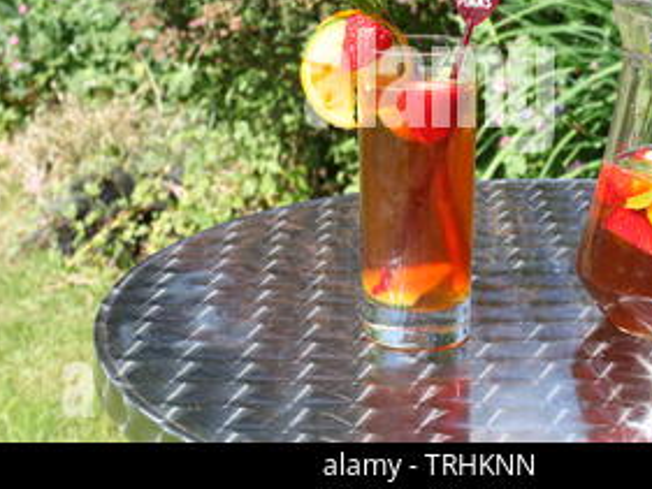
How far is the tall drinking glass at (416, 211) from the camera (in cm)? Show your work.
Edge pixels: (418, 34), (416, 351)
True span ≈ 28.1 cm
Apparent span = sqrt((418 - 416)^2 + (351 - 34)^2) = 317 px
Focal length ≈ 1350 px
Depth = focal length * true span / apparent span = 1350 * 28.1 / 317 = 119.7 cm
